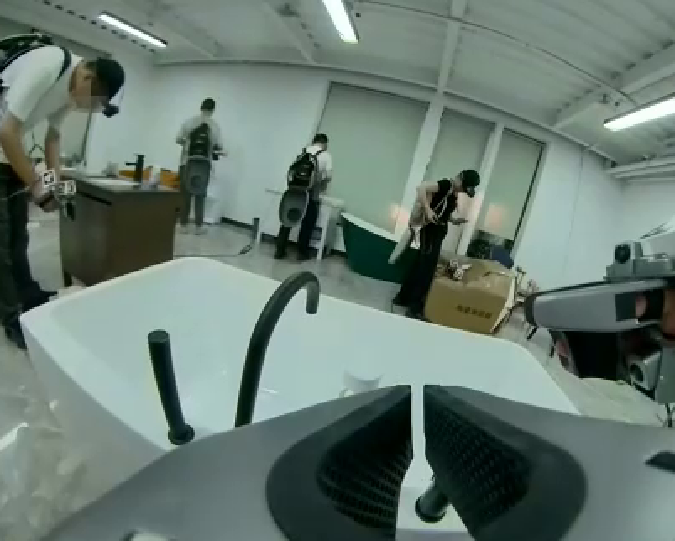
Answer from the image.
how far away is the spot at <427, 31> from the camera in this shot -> 6.4 feet.
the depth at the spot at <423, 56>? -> 8.1 feet.
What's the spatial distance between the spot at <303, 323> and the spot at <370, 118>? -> 11.6 feet.
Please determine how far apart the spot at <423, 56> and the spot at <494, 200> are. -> 7.4 feet.
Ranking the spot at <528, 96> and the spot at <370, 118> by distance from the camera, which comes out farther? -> The spot at <370, 118>.
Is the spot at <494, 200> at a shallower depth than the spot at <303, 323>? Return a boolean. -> False
